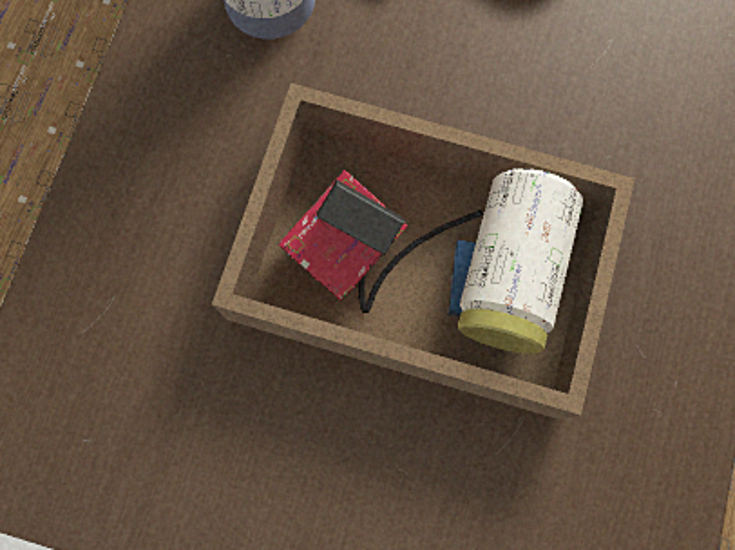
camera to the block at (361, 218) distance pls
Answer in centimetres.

69.1 centimeters

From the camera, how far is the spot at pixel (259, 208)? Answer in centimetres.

70.4 centimeters

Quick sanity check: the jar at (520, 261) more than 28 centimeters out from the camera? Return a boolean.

True

